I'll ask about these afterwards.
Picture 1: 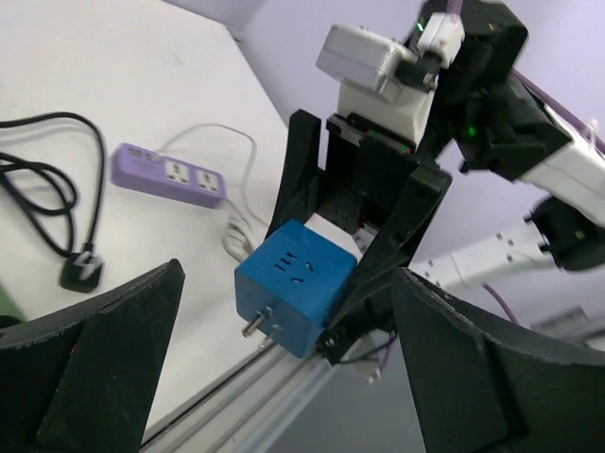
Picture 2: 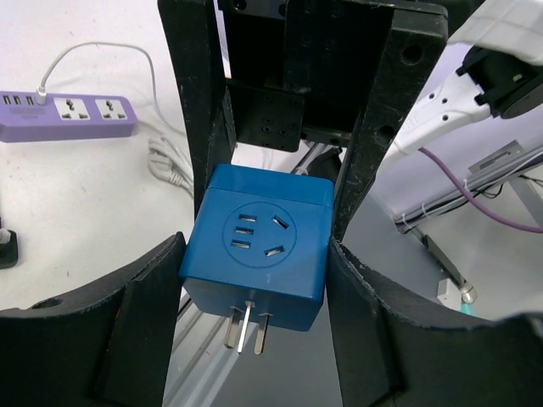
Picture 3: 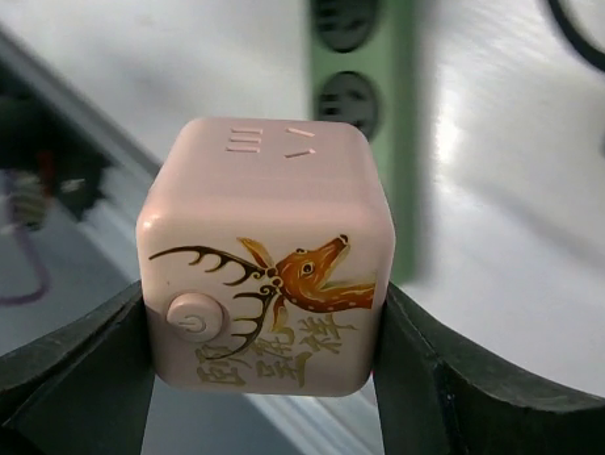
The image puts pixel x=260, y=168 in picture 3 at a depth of 12.2 cm.
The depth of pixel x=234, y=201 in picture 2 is 14.6 cm.
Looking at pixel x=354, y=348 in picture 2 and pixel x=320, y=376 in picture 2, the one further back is pixel x=320, y=376 in picture 2.
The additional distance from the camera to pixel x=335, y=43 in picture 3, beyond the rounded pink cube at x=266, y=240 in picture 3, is 13.2 cm.
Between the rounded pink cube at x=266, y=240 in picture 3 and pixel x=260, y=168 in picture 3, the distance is 2.2 cm.
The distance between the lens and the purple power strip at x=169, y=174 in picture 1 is 49.9 cm.
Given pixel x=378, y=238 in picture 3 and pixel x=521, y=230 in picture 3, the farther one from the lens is pixel x=521, y=230 in picture 3.
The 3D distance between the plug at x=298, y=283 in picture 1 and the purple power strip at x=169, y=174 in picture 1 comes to 34.1 cm.
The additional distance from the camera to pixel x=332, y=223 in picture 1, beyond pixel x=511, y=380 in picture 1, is 24.4 cm.
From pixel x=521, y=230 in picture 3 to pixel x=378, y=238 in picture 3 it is 15.8 cm.
